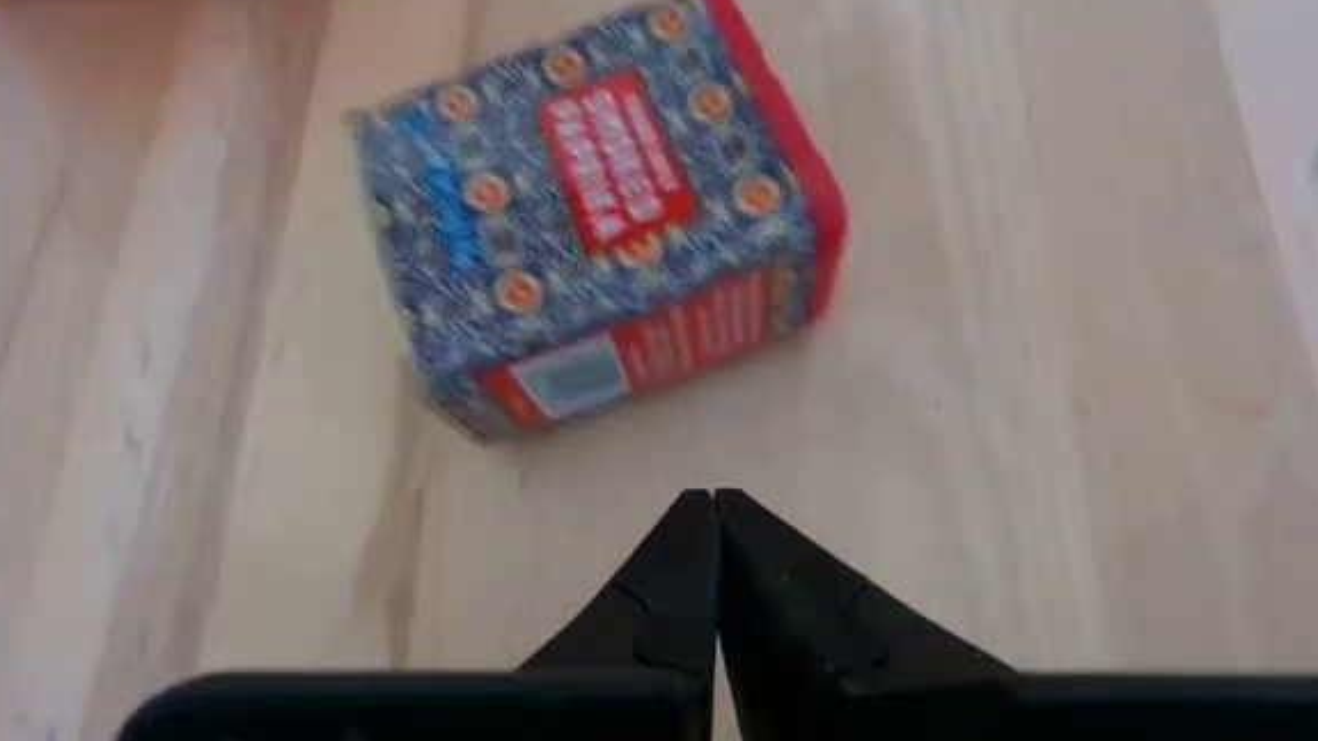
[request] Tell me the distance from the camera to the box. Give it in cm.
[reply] 13.4 centimeters, roughly.
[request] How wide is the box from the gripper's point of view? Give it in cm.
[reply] 8.0 centimeters, roughly.
